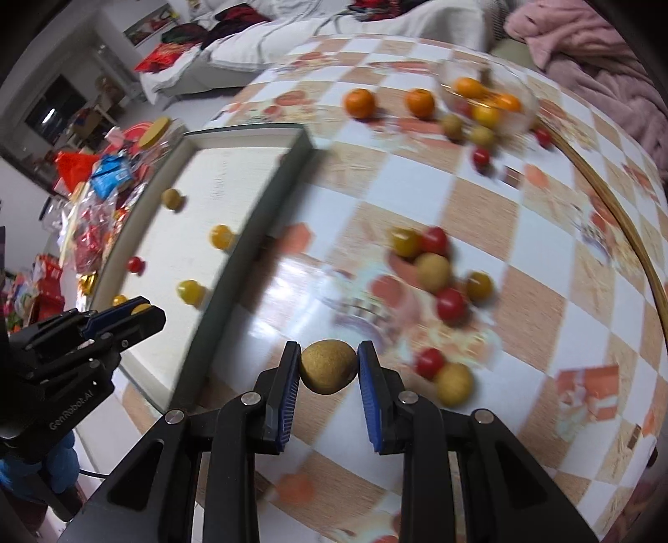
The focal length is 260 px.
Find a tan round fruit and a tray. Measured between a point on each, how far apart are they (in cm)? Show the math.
Tan round fruit: pixel (329, 366), depth ~ 10.9 cm
Tray: pixel (251, 234), depth ~ 19.9 cm
Difference across the image ~ 9.9 cm
Depth difference = 19.9 - 10.9 = 9.0 cm
Straight-line distance = sqrt(difference across the image**2 + depth difference**2) = sqrt(9.9**2 + 9.0**2) = 13.4 cm
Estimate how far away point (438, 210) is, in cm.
19.0
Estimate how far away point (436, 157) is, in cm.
20.6
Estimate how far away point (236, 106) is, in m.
0.33
